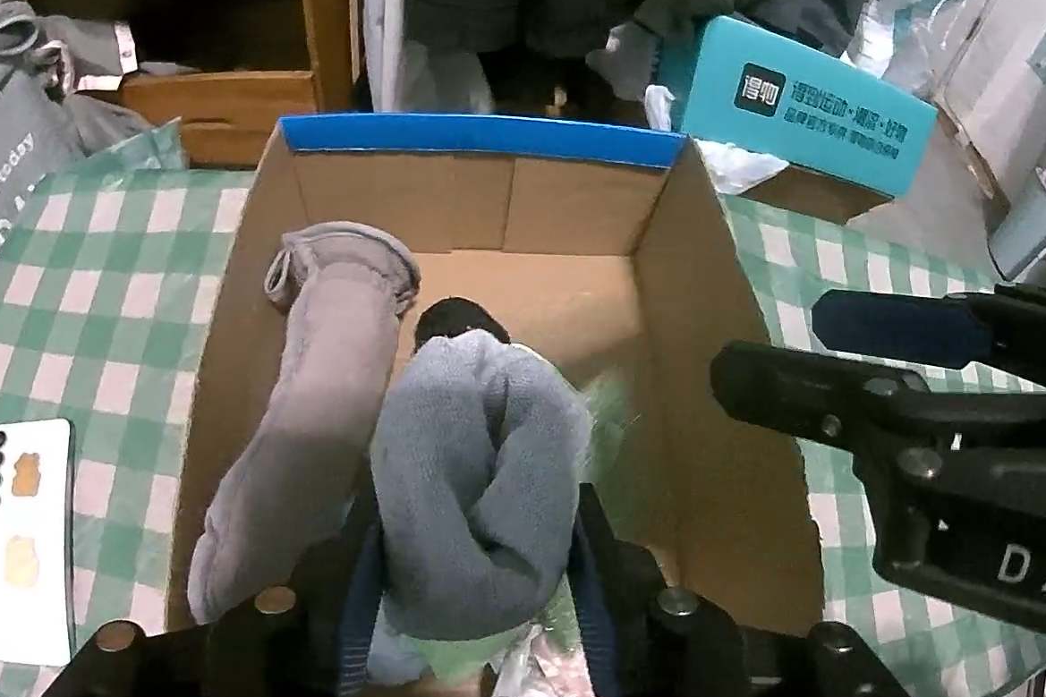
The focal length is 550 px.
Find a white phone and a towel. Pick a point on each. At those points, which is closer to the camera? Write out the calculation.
White phone: at (26, 468), depth: about 25.9 cm
Towel: at (483, 431), depth: about 11.8 cm
Comparison: 11.8 < 25.9
Closer: towel
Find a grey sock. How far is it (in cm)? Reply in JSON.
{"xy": [349, 282], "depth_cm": 24.5}
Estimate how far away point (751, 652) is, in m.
0.068
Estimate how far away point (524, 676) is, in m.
0.207
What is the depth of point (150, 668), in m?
0.064
